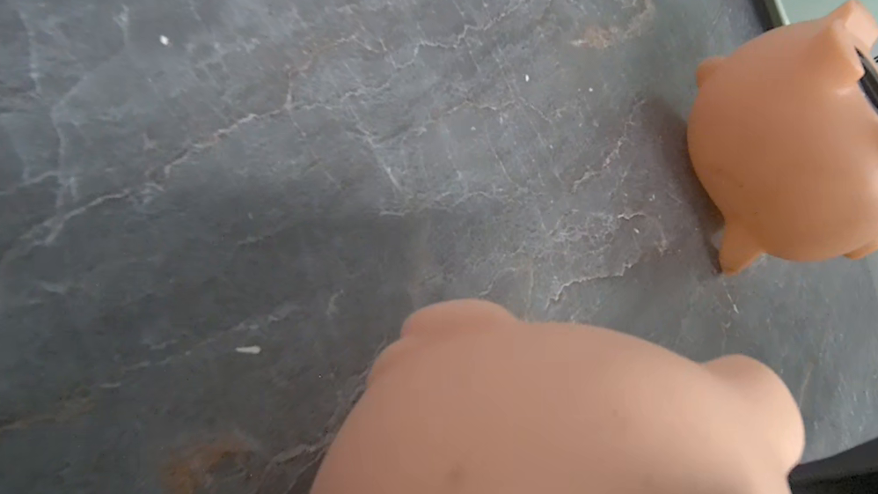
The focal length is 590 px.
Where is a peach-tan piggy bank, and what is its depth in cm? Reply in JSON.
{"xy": [808, 155], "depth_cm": 27.4}
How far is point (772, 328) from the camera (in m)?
0.378
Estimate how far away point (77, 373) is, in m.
0.115
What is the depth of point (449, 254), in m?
0.193
